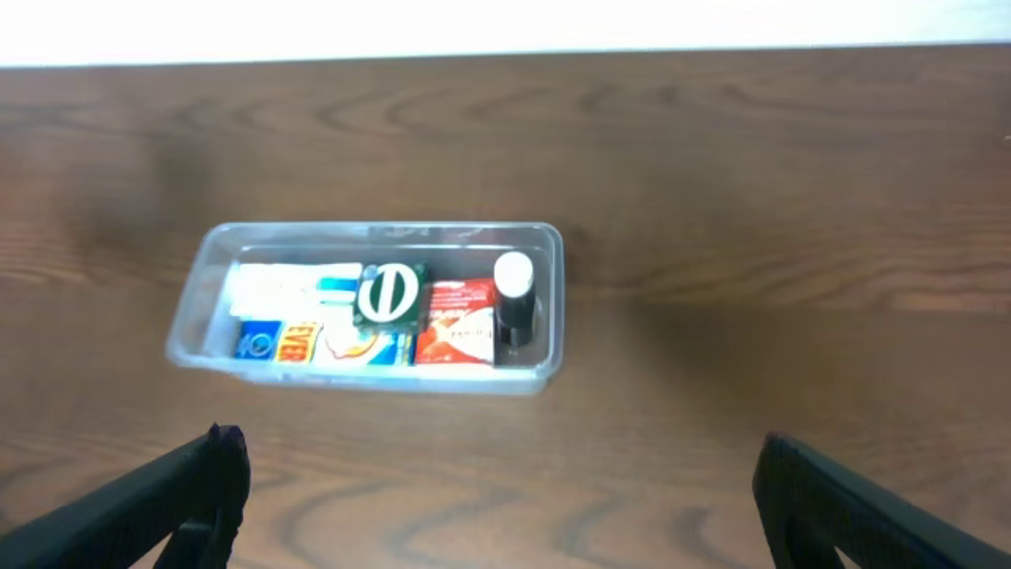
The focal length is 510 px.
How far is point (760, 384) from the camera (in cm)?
45.2
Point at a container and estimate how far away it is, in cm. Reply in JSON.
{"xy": [458, 247], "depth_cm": 46.8}
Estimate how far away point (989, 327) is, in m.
0.453
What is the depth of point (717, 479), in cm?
42.1
